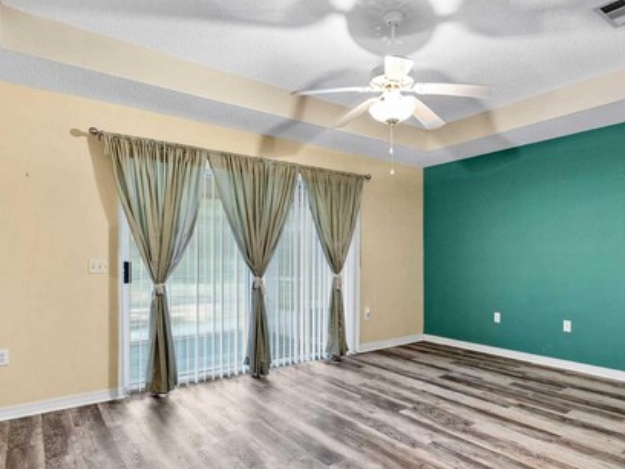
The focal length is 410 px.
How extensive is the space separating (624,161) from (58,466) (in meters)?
5.28

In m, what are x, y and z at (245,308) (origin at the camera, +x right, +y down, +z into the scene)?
(-0.68, 0.79, 4.45)

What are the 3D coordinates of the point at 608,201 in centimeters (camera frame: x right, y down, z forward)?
(310, -34, 400)

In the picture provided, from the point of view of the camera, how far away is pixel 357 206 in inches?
206

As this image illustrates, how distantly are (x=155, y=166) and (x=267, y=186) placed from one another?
112 cm

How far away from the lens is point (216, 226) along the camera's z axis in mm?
4317

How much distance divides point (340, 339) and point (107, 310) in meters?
2.50

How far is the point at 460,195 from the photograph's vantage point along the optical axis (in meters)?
5.47

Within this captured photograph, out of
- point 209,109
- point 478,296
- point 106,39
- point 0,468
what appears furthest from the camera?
point 478,296

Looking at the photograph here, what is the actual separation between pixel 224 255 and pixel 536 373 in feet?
11.5

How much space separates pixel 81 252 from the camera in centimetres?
370

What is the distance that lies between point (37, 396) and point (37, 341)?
430mm

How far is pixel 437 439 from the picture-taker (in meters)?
2.74

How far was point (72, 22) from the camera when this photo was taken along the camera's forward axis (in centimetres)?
304

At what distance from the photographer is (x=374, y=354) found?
16.8 feet

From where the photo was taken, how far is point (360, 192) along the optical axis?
5293mm

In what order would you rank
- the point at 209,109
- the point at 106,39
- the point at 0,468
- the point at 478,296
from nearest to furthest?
the point at 0,468, the point at 106,39, the point at 209,109, the point at 478,296

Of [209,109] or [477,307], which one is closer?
[209,109]

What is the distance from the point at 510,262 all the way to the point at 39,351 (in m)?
4.82

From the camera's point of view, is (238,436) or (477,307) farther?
(477,307)

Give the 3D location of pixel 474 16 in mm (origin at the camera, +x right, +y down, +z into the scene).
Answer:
(1088, -1455, 2671)

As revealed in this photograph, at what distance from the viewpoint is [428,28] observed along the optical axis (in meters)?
2.85

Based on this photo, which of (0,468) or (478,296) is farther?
(478,296)
